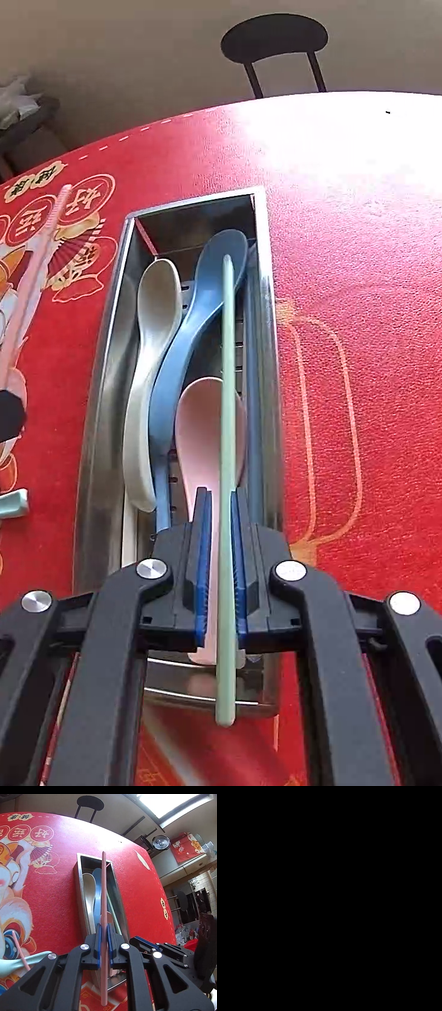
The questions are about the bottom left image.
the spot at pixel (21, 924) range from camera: 127 millimetres
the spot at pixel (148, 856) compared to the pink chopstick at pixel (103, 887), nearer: The pink chopstick at pixel (103, 887)
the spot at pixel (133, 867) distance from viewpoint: 403 millimetres
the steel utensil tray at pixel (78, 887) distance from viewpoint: 196 millimetres
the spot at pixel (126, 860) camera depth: 389 millimetres
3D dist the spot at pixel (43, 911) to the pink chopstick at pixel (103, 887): 119 millimetres
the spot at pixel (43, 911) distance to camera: 161 millimetres
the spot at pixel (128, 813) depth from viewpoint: 883 millimetres
